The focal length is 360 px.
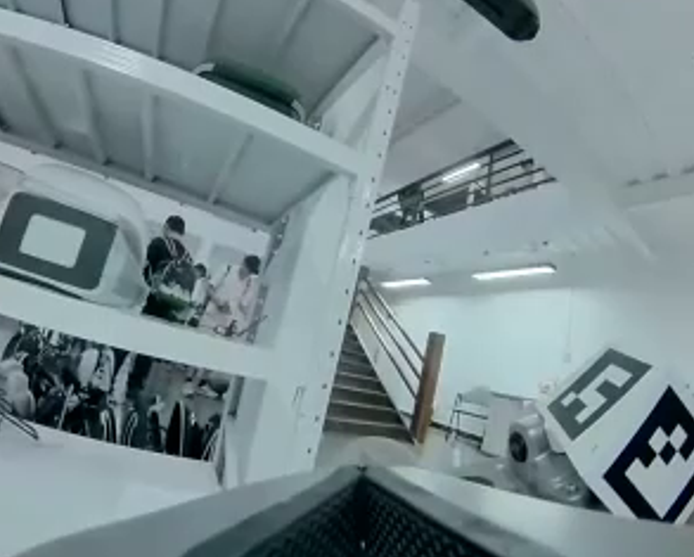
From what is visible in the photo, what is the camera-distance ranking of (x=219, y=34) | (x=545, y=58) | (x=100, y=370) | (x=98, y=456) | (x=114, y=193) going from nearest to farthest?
(x=114, y=193)
(x=98, y=456)
(x=219, y=34)
(x=545, y=58)
(x=100, y=370)

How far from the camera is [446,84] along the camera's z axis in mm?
1867

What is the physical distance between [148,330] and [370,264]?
542.4cm

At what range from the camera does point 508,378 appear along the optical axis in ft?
13.257

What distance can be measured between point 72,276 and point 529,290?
15.066 ft

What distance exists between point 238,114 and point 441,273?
16.211 ft

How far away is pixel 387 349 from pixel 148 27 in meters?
4.164

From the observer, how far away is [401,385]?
4271 mm

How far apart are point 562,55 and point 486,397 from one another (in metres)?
3.703

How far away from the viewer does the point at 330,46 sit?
0.915 metres

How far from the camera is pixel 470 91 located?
1877 millimetres

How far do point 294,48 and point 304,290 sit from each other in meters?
0.716

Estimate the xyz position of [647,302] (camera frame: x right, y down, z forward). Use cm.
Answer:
(307.7, 21.4, 301.0)

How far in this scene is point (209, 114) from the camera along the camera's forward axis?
0.596 meters

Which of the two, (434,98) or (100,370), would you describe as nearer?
(100,370)

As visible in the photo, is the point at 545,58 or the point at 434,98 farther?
the point at 434,98

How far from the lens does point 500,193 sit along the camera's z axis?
3.724 meters

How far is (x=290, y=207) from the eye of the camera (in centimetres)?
103.5

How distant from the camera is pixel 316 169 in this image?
0.782 m

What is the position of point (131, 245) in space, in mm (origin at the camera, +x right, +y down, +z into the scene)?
(-437, -70, 668)

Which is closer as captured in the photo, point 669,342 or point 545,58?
point 545,58

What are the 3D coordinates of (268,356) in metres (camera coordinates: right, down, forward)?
(-0.131, 0.131, 0.584)

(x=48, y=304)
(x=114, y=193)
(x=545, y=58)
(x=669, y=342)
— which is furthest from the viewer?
(x=669, y=342)
